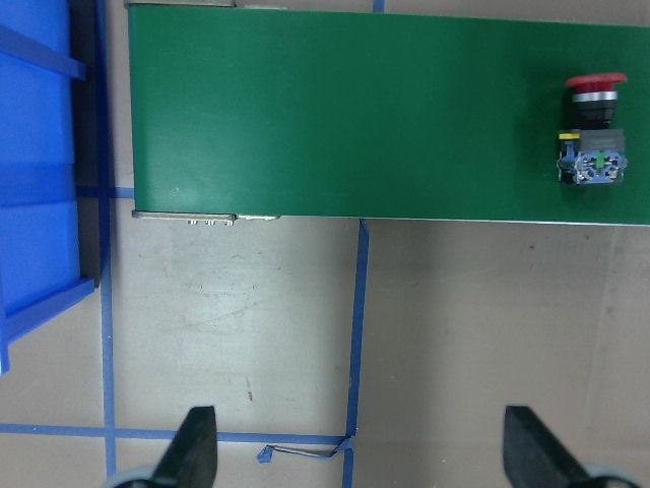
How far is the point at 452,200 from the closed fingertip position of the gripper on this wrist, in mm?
243

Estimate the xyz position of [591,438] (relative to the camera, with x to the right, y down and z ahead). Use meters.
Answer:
(0.271, 0.198, 0.483)

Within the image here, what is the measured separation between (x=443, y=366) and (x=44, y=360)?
389 millimetres

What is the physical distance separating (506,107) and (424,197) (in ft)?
0.303

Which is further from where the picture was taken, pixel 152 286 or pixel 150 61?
pixel 152 286

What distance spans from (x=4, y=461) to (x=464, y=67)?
567 mm

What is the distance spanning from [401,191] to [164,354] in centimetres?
27.7

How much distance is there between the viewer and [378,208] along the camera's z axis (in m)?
0.367

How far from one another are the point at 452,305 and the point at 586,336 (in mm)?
138

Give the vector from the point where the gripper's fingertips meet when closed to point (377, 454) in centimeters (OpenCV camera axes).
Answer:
(3.8, 15.6, 32.0)

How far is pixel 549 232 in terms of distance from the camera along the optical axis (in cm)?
44.5

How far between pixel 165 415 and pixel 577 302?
1.378ft

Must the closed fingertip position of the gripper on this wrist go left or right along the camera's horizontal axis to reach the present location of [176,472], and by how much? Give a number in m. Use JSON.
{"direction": "left", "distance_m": 0.048}

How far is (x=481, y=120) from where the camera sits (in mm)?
361

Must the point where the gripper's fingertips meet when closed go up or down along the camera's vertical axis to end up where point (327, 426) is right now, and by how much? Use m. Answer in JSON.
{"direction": "down", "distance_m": 0.124}

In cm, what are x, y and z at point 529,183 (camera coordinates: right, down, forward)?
(15.8, -4.9, 36.8)

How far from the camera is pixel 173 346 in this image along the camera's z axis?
45.6cm

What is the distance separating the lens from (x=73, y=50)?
0.409 metres

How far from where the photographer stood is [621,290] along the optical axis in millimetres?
456

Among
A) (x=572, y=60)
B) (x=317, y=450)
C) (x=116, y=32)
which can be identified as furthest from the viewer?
(x=317, y=450)

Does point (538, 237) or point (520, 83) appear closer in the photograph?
point (520, 83)

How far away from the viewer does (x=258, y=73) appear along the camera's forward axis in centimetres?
35.1

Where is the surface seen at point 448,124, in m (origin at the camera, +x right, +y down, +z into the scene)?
(0.092, -0.093, 0.361)

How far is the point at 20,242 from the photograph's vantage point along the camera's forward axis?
342mm

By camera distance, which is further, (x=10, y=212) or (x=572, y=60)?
(x=572, y=60)

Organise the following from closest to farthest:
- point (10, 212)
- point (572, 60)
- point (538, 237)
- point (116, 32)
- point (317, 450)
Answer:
point (10, 212) → point (572, 60) → point (116, 32) → point (538, 237) → point (317, 450)

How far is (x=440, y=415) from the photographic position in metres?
0.475
